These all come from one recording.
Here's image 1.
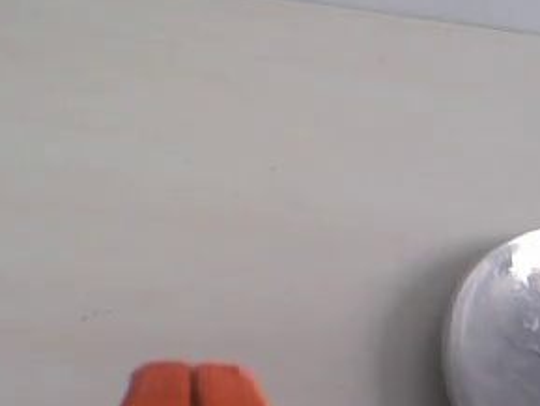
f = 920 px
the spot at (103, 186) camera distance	431 mm
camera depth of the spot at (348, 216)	450 mm
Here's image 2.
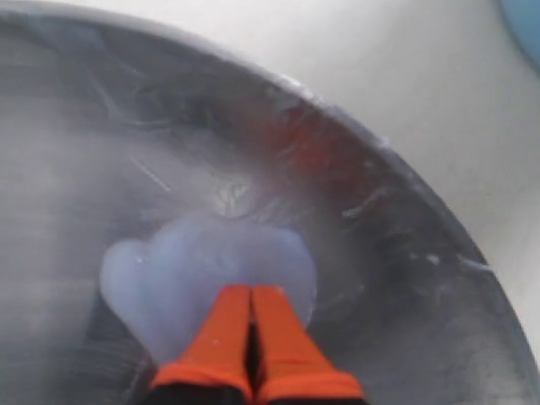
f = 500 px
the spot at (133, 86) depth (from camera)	114 mm
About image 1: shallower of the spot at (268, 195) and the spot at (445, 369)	the spot at (445, 369)
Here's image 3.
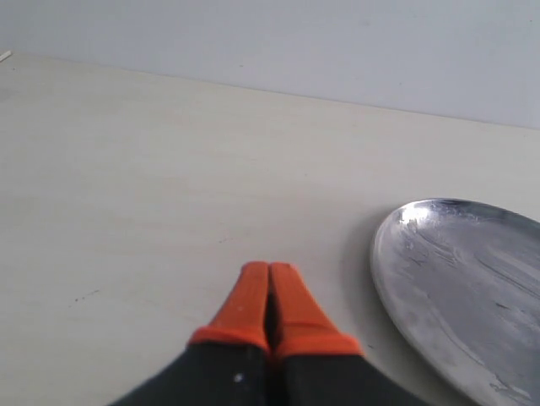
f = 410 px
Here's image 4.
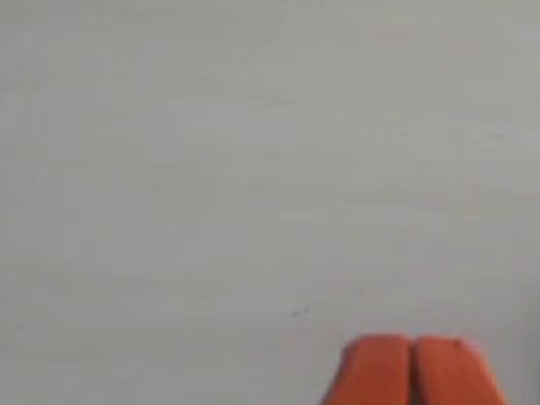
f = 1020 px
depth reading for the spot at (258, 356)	348 mm
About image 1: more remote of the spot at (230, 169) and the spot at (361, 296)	the spot at (230, 169)
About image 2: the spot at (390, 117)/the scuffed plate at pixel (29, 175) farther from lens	the spot at (390, 117)
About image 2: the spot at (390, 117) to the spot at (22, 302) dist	103 mm
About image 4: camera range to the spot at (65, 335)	357 mm
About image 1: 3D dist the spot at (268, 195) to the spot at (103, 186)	81 mm
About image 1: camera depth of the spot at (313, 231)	435 mm
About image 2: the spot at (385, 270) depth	129 mm
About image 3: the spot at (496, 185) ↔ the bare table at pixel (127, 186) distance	428 mm
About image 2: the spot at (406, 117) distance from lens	136 mm
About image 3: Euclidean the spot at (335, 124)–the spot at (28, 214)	395 mm
